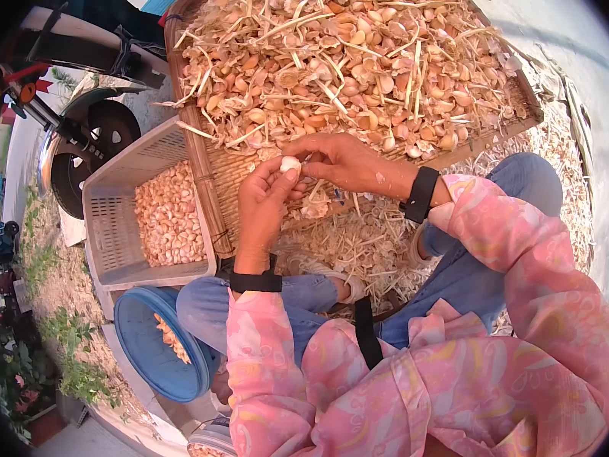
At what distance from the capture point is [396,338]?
0.30 metres

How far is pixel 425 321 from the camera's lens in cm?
26.4

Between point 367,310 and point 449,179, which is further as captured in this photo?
point 367,310

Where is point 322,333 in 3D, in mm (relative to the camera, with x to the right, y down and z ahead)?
(29, 173, 361)

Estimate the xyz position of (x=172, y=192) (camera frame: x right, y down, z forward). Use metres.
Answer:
(-0.421, -0.117, 0.656)

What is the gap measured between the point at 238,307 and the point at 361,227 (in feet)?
1.33

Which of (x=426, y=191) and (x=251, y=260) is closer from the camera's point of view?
(x=426, y=191)

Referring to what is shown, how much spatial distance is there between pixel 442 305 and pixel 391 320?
0.09 metres

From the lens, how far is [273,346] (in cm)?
27.5

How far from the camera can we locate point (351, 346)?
0.33 metres

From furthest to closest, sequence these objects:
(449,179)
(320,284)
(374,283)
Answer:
(374,283), (320,284), (449,179)

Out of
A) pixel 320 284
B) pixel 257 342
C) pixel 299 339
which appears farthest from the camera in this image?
pixel 320 284

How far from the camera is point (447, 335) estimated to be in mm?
268

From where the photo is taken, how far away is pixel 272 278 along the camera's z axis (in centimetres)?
28.2

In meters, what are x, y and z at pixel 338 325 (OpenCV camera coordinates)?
(0.058, 0.165, 0.373)

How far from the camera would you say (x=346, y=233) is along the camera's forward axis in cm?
60.4

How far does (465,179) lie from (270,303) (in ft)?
0.90

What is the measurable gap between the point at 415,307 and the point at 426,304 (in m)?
0.02

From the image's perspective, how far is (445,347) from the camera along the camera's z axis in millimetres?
200

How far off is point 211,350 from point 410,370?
1.367ft

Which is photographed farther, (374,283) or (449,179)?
(374,283)

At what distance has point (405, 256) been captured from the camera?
592 millimetres

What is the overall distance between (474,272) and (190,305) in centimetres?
46.5
